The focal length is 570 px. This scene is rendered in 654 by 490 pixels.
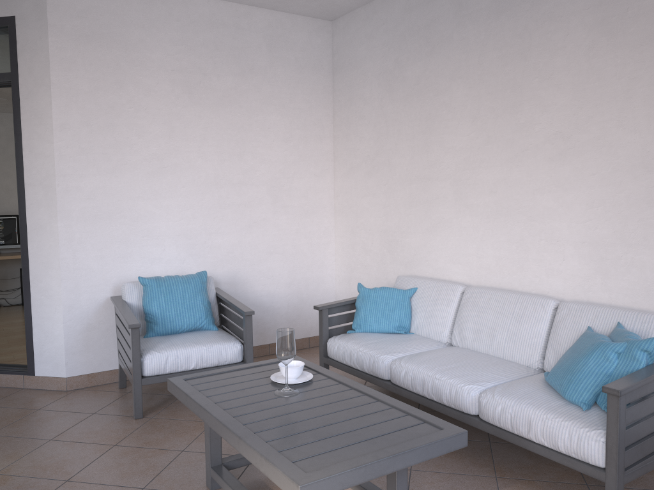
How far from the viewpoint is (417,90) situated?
4.15 meters

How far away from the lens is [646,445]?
2266 millimetres

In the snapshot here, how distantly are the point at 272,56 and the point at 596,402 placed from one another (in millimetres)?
3584

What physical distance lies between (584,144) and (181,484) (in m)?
2.70

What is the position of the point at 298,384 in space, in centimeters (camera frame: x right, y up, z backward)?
(-13, -65, -263)

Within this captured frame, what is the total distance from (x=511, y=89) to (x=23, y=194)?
10.9ft

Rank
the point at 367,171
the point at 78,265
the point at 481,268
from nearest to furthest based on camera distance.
the point at 481,268 < the point at 78,265 < the point at 367,171

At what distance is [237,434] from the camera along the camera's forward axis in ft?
6.73

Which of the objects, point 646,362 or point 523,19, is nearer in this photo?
point 646,362

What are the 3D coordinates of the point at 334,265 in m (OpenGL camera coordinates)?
(0.07, -0.18, -5.18)

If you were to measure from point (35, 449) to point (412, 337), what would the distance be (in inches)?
90.0

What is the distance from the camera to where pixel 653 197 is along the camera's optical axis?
2.78 meters

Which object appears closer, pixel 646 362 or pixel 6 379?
pixel 646 362

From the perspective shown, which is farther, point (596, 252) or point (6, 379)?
point (6, 379)

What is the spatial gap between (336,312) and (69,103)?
2342mm

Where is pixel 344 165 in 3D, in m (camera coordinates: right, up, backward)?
(0.15, 0.70, -4.97)

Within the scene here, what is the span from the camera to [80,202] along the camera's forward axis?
13.0 ft

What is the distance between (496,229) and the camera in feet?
11.8

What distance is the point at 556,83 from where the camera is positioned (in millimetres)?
3191

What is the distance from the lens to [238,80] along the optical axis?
4566 millimetres

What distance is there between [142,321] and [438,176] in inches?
90.9

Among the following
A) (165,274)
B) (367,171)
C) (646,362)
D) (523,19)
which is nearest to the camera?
(646,362)

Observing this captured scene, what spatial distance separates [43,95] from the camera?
3.85 metres
